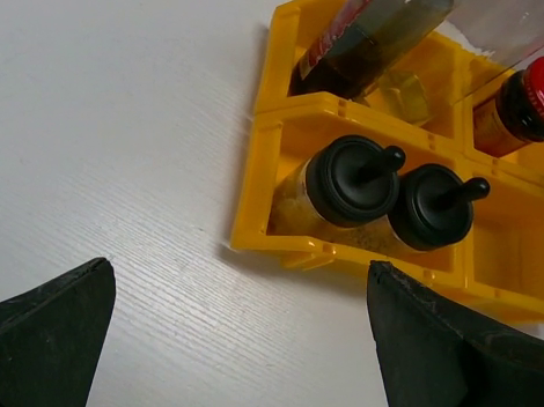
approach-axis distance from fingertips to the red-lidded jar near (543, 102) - 219 mm
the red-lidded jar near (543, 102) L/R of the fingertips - Right
